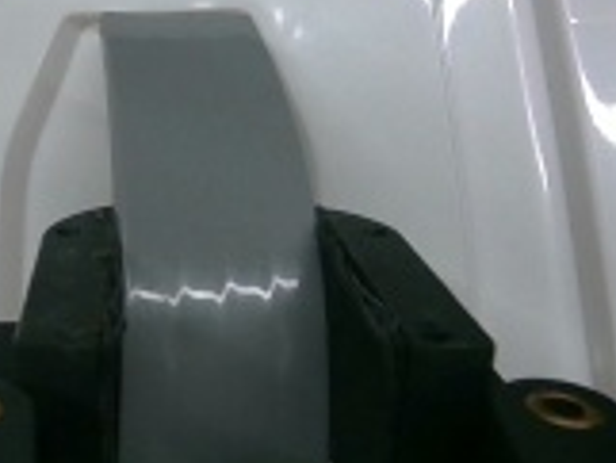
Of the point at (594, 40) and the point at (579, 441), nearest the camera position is the point at (579, 441).
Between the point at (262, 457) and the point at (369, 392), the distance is 1.3cm.
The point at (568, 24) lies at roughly 14.8cm from the camera.
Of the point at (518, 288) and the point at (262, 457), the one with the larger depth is the point at (518, 288).
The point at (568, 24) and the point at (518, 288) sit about 4.5cm from each other.
